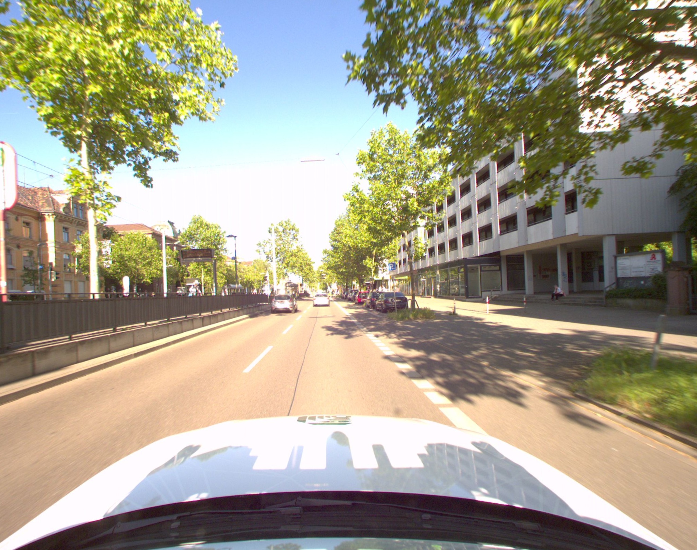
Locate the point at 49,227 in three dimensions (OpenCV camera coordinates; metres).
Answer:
(-42.95, -6.74, 44.08)

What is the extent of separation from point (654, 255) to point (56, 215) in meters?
73.8

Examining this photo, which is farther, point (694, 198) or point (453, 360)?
point (694, 198)

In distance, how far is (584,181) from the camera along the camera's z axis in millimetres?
6821

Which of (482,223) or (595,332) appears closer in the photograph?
(595,332)

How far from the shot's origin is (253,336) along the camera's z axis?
10.6 metres

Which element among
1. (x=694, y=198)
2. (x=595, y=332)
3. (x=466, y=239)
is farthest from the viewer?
(x=466, y=239)

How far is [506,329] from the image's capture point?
455 inches

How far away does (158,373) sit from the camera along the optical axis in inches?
224

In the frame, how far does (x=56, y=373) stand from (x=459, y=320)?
1406 cm

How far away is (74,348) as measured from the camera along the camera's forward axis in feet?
20.1

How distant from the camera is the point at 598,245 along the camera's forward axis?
28.6 meters

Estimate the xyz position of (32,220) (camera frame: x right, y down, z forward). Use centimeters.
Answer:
(-4465, -762, 4312)

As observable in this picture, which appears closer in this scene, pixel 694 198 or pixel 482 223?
pixel 694 198

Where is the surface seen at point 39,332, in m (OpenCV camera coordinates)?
(-5.65, 1.03, 5.51)

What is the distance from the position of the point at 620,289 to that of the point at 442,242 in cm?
2684

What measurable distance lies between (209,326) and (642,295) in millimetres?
20246

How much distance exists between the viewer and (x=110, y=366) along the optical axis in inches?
245

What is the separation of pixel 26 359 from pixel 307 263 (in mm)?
41902

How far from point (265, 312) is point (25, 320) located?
18383mm

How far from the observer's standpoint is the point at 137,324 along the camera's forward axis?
8.66m

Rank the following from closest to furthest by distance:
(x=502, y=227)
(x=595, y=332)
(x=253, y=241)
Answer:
(x=595, y=332)
(x=502, y=227)
(x=253, y=241)

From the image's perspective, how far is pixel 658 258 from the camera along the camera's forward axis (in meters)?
36.4
